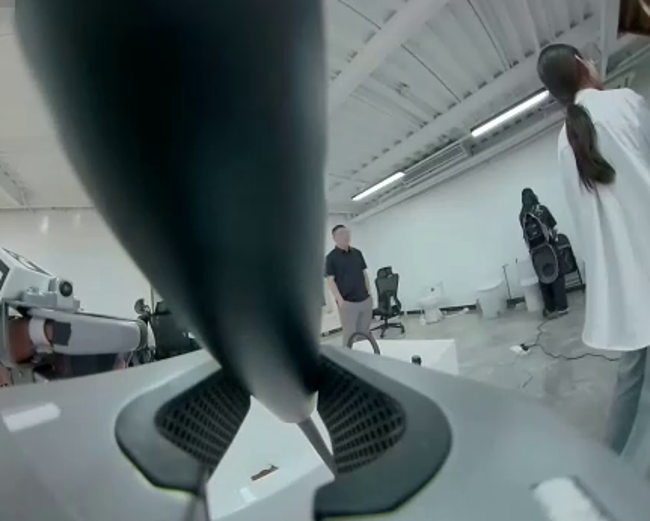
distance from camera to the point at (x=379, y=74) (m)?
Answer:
1.789 metres
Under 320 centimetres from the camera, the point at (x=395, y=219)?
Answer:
no
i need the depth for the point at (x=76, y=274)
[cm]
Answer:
209.3 centimetres
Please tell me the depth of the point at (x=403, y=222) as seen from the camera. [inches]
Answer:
190.3 inches
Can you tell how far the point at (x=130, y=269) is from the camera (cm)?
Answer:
269.7 centimetres
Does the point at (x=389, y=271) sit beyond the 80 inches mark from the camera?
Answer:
yes
